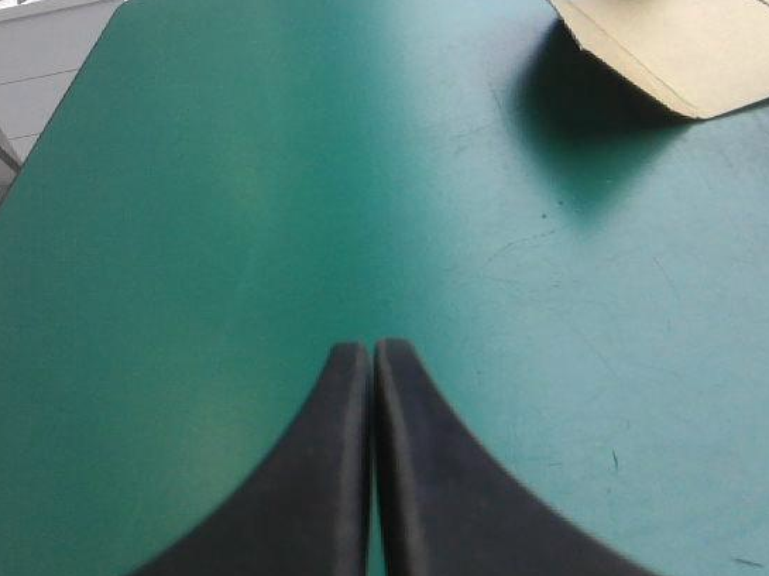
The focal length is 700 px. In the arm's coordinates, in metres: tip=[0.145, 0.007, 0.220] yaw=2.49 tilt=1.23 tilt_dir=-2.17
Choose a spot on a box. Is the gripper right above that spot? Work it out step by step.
Box: pixel (709, 20)
Spot straight below the gripper: below the image
Gap right in the image ~ 0.212 m
Gap up in the image ~ 0.364 m
Image right, in the arm's axes = (cos(yaw), sin(yaw)) = (cos(2.49), sin(2.49)) = (-0.795, 0.606)
Image up, in the arm's axes = (-sin(yaw), cos(yaw)) = (-0.606, -0.795)
Move = gap right * image right + gap up * image up = 0.212 * (-0.795, 0.606) + 0.364 * (-0.606, -0.795) = (-0.389, -0.161) m
Goal = tip + move = (0.145, 0.007) + (-0.389, -0.161) = (-0.244, -0.154) m
Distance to move = sqrt((-0.389)**2 + (-0.161)**2) = 0.421 m
Lined up (within 0.02 m)? 0.421 >= 0.02, so no
